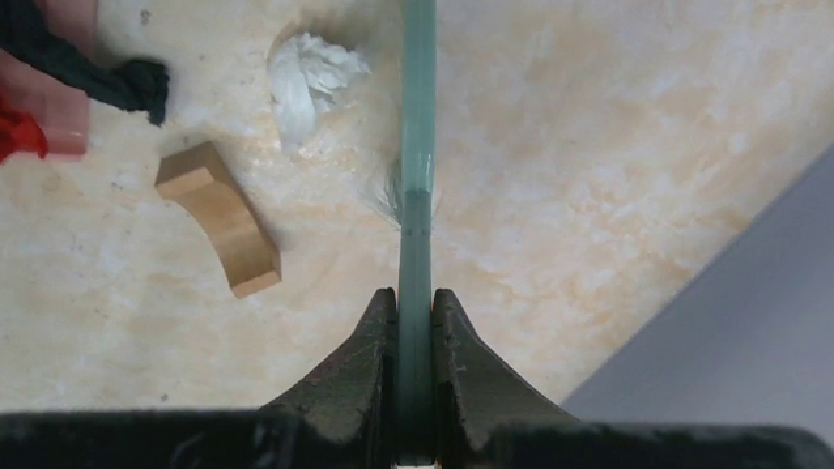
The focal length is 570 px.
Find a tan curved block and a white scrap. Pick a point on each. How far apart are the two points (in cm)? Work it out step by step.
Tan curved block: at (218, 217), depth ≈ 27.6 cm
White scrap: at (313, 80), depth ≈ 25.3 cm
Difference in the image plane ≈ 8.0 cm
Depth difference = 27.6 - 25.3 = 2.3 cm
Straight-line distance = sqrt(difference in the image plane^2 + depth difference^2) = sqrt(8.0^2 + 2.3^2) = 8.3 cm
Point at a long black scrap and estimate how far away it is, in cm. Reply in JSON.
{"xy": [130, 84], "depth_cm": 23.4}
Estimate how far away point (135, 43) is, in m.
0.231
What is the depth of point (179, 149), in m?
0.263
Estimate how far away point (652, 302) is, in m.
0.416
